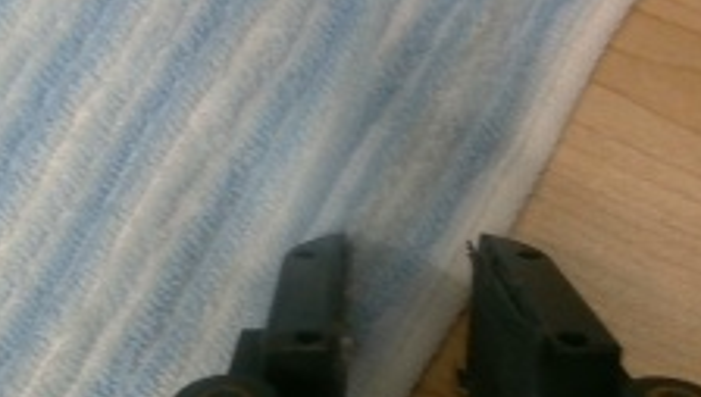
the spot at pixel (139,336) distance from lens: 11.3 cm
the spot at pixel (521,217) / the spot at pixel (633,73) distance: 3.2 cm
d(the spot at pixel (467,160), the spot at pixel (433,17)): 2.7 cm
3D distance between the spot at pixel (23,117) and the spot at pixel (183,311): 4.5 cm
